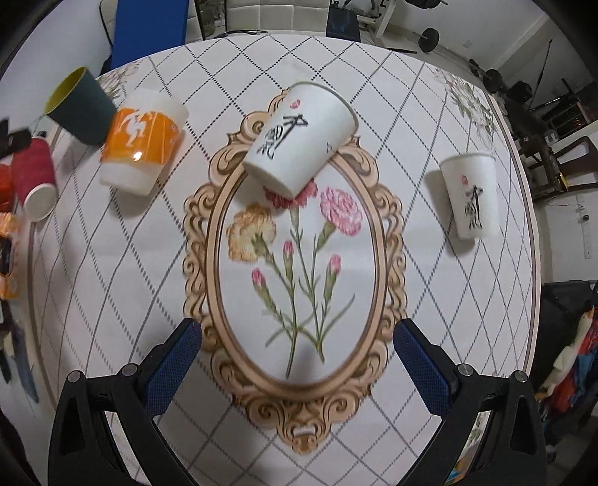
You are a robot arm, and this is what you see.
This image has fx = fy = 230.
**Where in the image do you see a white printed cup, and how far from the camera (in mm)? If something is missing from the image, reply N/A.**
<299, 137>, 148 mm

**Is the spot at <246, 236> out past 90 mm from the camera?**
yes

